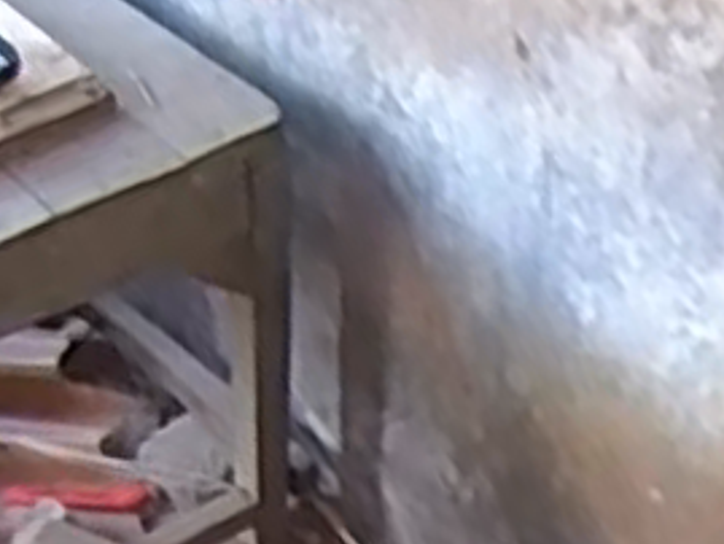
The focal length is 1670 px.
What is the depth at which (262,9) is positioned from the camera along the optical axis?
3.789 ft

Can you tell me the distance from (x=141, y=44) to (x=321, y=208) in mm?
174

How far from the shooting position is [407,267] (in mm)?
1178

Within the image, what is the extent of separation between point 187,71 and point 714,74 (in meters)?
0.406

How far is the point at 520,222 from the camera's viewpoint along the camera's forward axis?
1060 mm

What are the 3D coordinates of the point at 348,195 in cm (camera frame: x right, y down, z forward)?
(-1.0, -5.4, 118.2)

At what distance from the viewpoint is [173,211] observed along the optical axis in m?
1.059

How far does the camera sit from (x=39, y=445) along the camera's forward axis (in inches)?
56.20

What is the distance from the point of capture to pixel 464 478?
1240 mm

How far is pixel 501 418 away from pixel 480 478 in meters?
0.076

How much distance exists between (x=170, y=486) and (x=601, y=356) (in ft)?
1.561

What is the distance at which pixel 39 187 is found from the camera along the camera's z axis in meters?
1.048

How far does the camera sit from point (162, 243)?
1.072 m

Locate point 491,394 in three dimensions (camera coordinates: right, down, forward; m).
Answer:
(0.090, 0.085, 1.176)

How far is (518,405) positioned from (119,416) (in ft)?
1.453

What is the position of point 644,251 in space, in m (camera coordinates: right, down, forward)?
(0.163, -0.012, 0.983)

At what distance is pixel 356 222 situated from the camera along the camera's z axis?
1193 millimetres

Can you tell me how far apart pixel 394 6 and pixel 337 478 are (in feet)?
1.510
